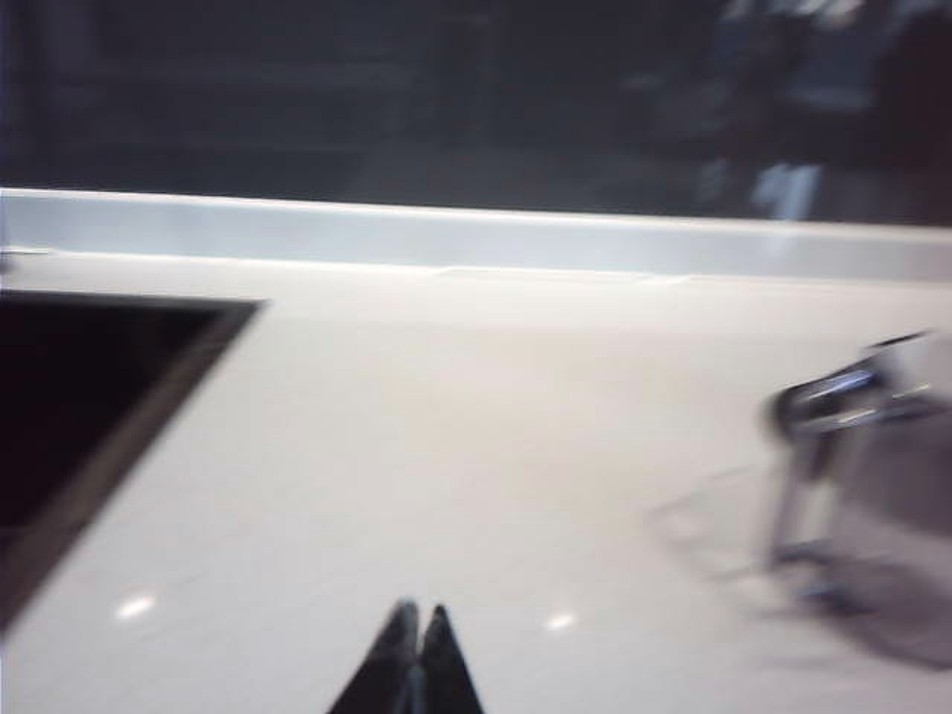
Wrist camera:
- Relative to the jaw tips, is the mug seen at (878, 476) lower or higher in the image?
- Higher.
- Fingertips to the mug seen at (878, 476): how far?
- ~8.1 inches.
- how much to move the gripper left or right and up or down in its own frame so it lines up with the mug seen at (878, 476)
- 5.7 inches right; 2.9 inches down.
